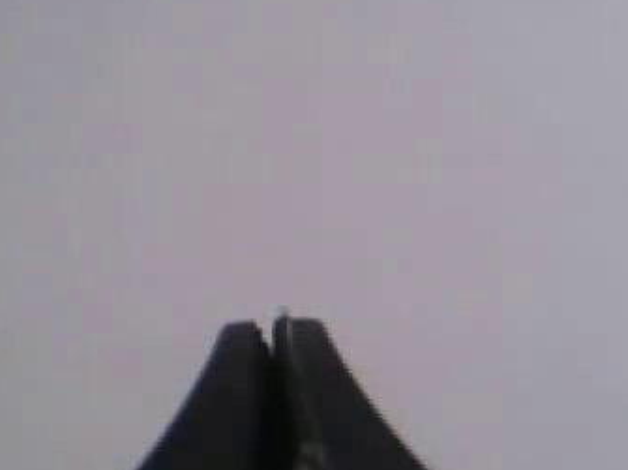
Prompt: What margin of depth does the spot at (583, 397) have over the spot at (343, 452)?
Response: 577 millimetres.

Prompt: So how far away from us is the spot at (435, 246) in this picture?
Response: 629 millimetres.

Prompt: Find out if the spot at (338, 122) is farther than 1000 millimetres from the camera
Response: No.

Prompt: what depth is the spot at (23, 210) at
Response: 617 millimetres.

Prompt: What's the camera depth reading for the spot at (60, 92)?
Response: 593 millimetres.

